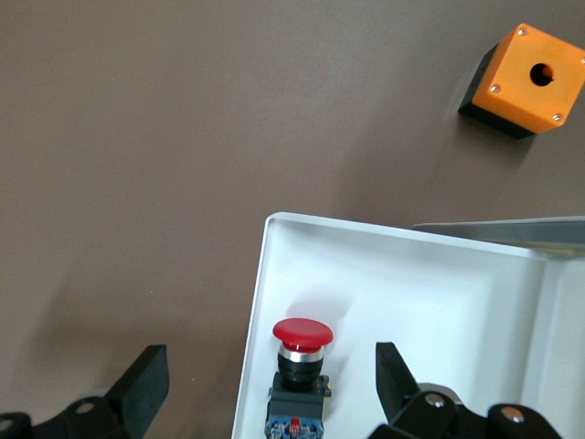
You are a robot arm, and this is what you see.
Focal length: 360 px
Q1. The button at <301, 368> — how much sideways and how much up or down to line up? Measure in centimeters. Just the number. Use signs: + is right and down.
A1. 1.5, 3.6

Q2. Could you estimate how far the button at <301, 368> is from the camera? Measure in centimeters. Just the number.
A2. 21.7

